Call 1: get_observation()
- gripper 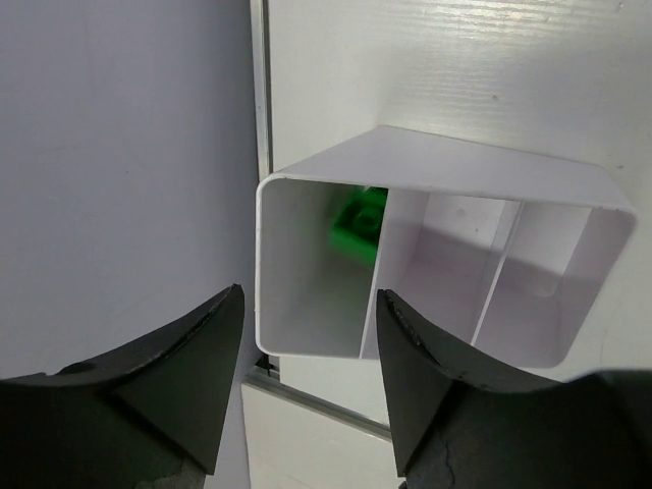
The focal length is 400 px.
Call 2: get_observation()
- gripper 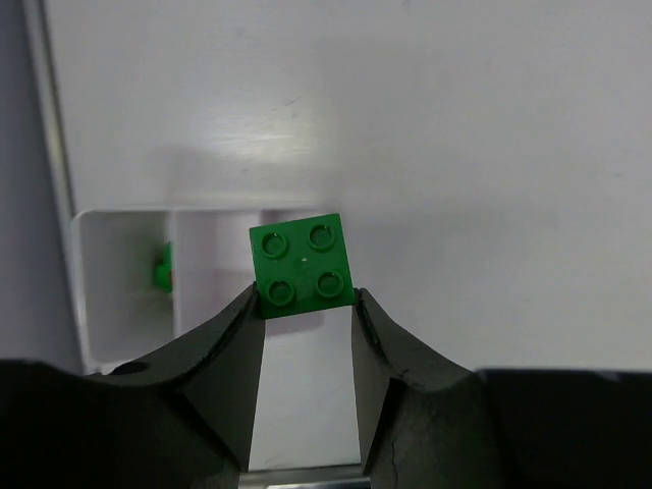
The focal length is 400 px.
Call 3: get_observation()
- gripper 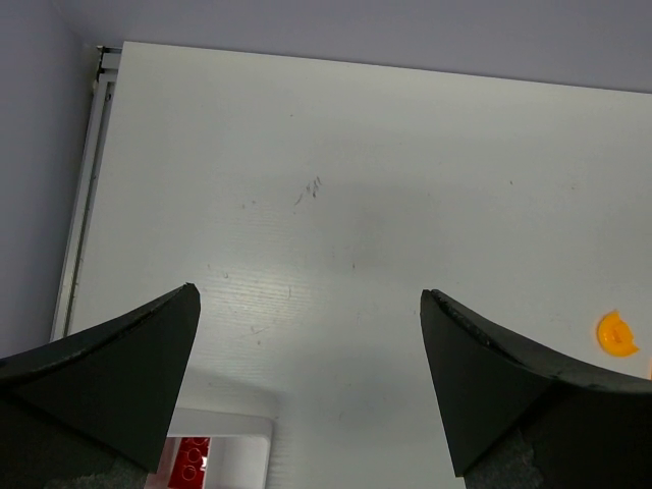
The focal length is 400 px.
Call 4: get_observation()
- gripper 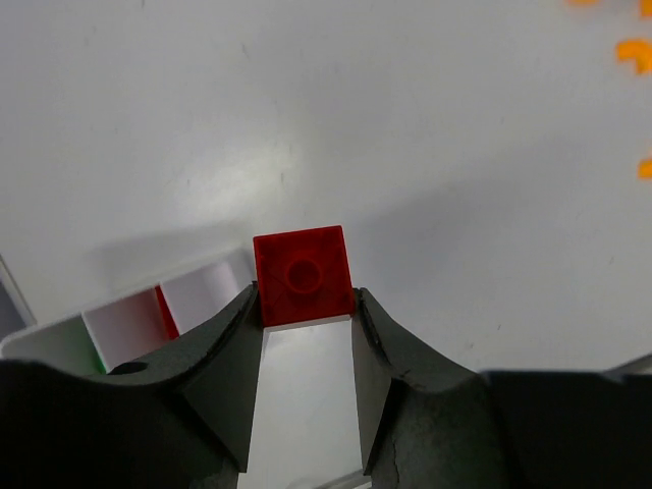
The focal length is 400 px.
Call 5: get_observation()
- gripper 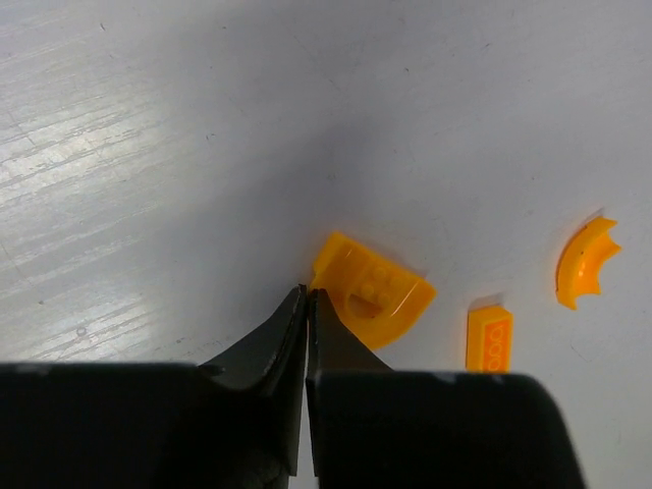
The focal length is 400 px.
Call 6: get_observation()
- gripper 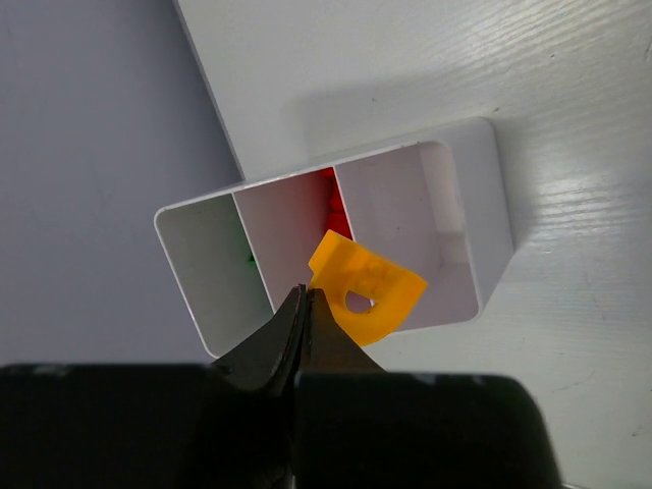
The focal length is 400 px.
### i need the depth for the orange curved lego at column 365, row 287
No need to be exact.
Along the camera's viewing axis, the orange curved lego at column 365, row 287 is 6 inches out.

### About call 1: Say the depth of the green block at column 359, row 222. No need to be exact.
From the lens, the green block at column 359, row 222 is about 10 inches away.

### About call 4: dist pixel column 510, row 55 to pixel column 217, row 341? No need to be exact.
As the crow flies, pixel column 510, row 55 to pixel column 217, row 341 is 16 inches.

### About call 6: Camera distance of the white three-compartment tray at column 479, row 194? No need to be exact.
From the look of it, the white three-compartment tray at column 479, row 194 is 8 inches from the camera.

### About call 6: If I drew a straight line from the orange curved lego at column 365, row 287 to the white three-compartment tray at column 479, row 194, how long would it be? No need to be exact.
The vector from the orange curved lego at column 365, row 287 to the white three-compartment tray at column 479, row 194 has a length of 4 inches.

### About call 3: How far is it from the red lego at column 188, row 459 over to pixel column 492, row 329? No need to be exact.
A string stretched from the red lego at column 188, row 459 to pixel column 492, row 329 would measure 14 inches.

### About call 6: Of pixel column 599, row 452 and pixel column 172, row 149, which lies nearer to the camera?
Between pixel column 599, row 452 and pixel column 172, row 149, the lens is nearest to pixel column 599, row 452.

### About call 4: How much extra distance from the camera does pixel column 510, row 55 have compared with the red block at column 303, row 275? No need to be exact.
Subtracting the depth of the red block at column 303, row 275 from that of pixel column 510, row 55 gives 9 inches.

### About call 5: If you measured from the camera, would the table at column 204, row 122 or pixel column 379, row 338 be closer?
Comparing how far the table at column 204, row 122 and pixel column 379, row 338 are from the camera, the nearer is the table at column 204, row 122.

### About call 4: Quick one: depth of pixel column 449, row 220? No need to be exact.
Pixel column 449, row 220 is at a depth of 15 inches.

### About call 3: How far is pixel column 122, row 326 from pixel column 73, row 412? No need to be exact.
Taking depth into account, pixel column 122, row 326 and pixel column 73, row 412 are 1 inch apart.

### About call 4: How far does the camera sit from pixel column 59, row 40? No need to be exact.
Pixel column 59, row 40 appears at a camera distance of 14 inches.

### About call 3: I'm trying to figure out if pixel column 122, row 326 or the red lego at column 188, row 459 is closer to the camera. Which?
Weighing pixel column 122, row 326 against the red lego at column 188, row 459 for camera distance, the nearer is pixel column 122, row 326.

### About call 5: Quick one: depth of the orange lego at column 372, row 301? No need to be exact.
From the lens, the orange lego at column 372, row 301 is about 6 inches away.

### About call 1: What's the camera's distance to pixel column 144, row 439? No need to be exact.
The depth of pixel column 144, row 439 is 3 inches.

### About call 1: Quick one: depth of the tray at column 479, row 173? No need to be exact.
The tray at column 479, row 173 appears at a camera distance of 7 inches.

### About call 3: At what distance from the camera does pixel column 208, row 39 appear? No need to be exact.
The image puts pixel column 208, row 39 at a depth of 19 inches.

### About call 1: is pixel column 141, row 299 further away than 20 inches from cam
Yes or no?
no

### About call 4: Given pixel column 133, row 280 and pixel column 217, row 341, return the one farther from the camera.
From the camera's viewpoint, the farther of pixel column 133, row 280 and pixel column 217, row 341 is pixel column 133, row 280.

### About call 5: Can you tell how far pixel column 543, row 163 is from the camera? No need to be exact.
The range from the camera to pixel column 543, row 163 is 6 inches.

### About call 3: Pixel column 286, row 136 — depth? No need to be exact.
Pixel column 286, row 136 appears at a camera distance of 19 inches.

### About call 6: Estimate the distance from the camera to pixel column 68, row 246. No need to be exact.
Looking through the camera, pixel column 68, row 246 is about 12 inches away.

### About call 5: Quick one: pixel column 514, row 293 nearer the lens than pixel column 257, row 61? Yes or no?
no

